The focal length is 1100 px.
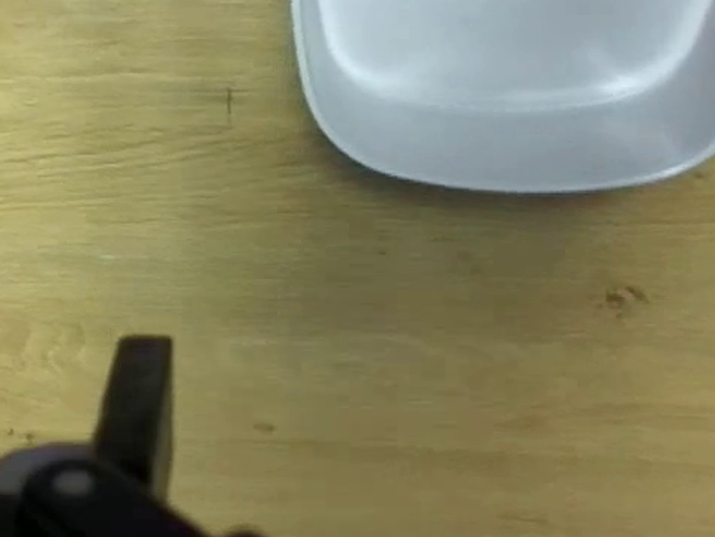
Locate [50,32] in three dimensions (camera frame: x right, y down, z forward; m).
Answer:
(-0.130, -0.100, 0.456)

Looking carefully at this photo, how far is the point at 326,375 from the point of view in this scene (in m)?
0.547

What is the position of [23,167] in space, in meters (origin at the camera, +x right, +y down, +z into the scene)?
(-0.151, -0.046, 0.485)

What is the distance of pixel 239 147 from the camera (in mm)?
486

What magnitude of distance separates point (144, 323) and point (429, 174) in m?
0.166

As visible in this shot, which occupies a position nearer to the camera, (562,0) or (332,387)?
(562,0)

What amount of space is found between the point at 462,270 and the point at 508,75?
9.7 centimetres

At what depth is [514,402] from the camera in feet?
1.834

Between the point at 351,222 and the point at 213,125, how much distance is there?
0.078m

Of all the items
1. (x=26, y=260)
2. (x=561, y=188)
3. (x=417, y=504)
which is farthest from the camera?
(x=417, y=504)

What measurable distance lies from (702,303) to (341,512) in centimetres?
21.1

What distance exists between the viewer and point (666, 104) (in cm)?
46.3

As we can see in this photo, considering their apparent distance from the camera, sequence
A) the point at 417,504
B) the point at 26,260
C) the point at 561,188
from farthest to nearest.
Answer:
the point at 417,504
the point at 26,260
the point at 561,188

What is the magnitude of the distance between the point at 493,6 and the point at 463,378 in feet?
0.612

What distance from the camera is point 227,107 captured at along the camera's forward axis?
476 millimetres

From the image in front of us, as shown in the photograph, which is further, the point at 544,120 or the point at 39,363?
the point at 39,363

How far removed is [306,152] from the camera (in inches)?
19.22

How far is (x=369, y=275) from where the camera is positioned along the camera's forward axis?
1.708 ft

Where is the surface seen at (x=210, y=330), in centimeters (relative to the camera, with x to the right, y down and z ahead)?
(-7.2, 3.0, 53.2)

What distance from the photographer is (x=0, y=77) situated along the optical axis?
0.464 m

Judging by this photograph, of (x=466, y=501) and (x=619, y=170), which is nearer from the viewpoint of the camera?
(x=619, y=170)

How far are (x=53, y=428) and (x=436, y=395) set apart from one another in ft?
0.649

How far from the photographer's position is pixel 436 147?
463 millimetres
